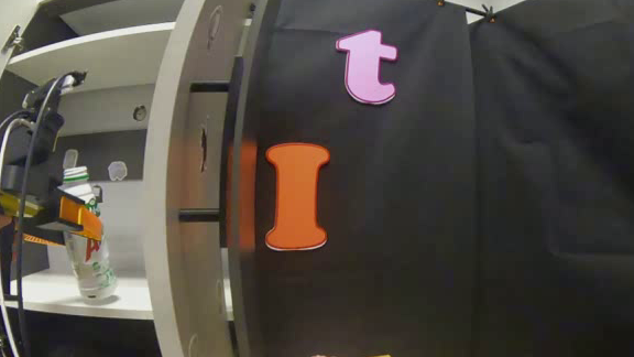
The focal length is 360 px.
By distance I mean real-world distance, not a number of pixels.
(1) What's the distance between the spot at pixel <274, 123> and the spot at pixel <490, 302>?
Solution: about 90.5 centimeters
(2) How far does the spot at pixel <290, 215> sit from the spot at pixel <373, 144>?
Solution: about 33.9 centimeters
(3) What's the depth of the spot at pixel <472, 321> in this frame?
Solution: about 99.4 centimeters
